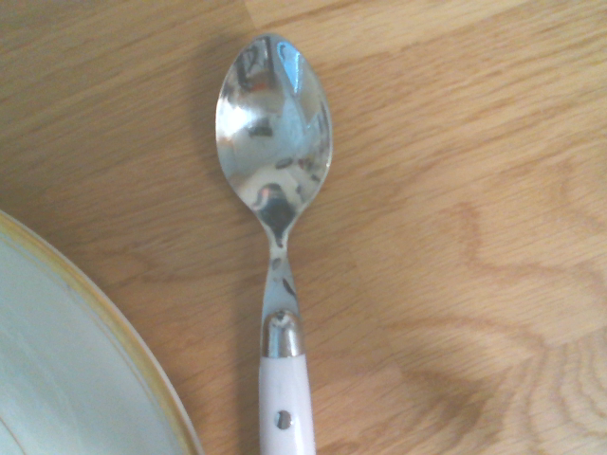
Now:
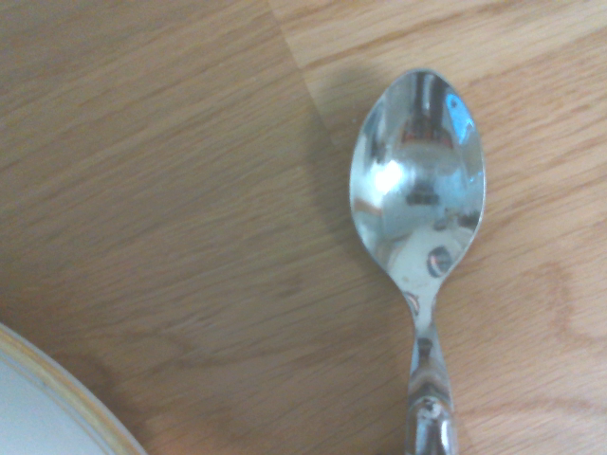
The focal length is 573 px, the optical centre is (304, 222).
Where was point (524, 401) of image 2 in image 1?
[437, 317]
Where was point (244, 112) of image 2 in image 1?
[207, 65]
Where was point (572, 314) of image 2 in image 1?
[479, 246]
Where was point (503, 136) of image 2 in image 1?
[428, 95]
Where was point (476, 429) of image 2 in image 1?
[396, 340]
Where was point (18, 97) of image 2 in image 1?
[9, 43]
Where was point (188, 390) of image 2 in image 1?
[150, 301]
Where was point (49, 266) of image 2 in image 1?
[31, 191]
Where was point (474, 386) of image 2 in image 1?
[396, 303]
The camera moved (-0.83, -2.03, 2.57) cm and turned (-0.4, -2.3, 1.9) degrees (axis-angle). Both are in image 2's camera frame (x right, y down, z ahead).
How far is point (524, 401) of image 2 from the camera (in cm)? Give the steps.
In image 1: (437, 317)
Lens distortion: small
With the camera's turn undone = (437, 317) rotated by (0.4, 2.3, -1.9) degrees = (464, 309)
Parallax in y = 309 - 401 = -92 px
Pixels from centre = 309 - 222 = 87 px
Depth = (focal length × move down - pixels from centre × move ahead) / parallax = (573 × (-2.03) - 87 × 2.57) / (-92) = (-1163.19 - 223.59) / (-92) = -1386.78 / (-92) = 15.1 cm
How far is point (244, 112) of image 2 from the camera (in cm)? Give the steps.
In image 1: (207, 65)
Lens distortion: small
With the camera's turn undone = (207, 65) rotated by (0.4, 2.3, -1.9) degrees = (225, 65)
Parallax in y = 65 - 112 = -47 px
Pixels from centre = 65 - 222 = -157 px
Depth = (focal length × move down - pixels from centre × move ahead) / parallax = (573 × (-2.03) - (-157) × 2.57) / (-47) = (-1163.19 - (-403.49)) / (-47) = -759.7 / (-47) = 16.2 cm
